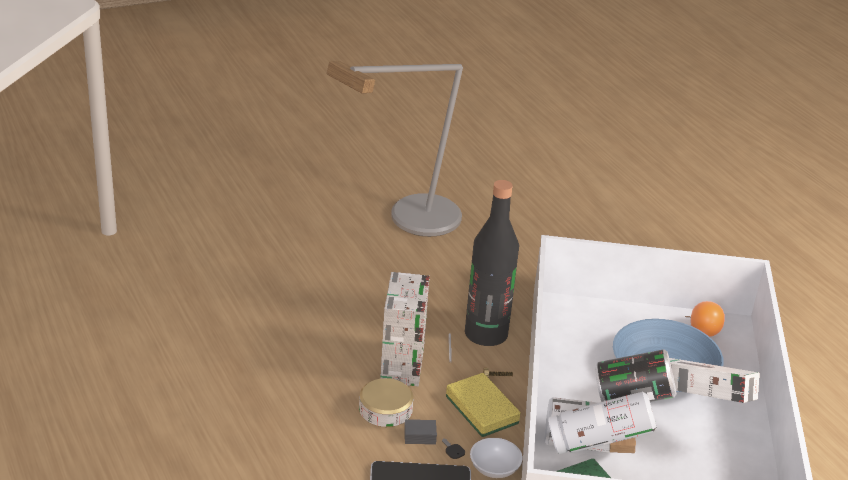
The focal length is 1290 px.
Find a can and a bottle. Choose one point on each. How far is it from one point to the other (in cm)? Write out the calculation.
Can: at (386, 402), depth: about 201.8 cm
Bottle: at (493, 273), depth: about 212.1 cm
Difference in the image plane: about 26.4 cm
Depth difference = 212.1 - 201.8 = 10.3 cm
Distance = sqrt(difference in the image plane^2 + depth difference^2) = sqrt(26.4^2 + 10.3^2) = 28.3 cm
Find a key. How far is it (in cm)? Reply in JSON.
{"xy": [453, 450], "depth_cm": 198.3}
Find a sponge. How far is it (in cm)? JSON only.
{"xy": [482, 404], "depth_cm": 204.3}
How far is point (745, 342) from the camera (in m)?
2.255
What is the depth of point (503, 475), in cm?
191.9
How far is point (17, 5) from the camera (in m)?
2.140
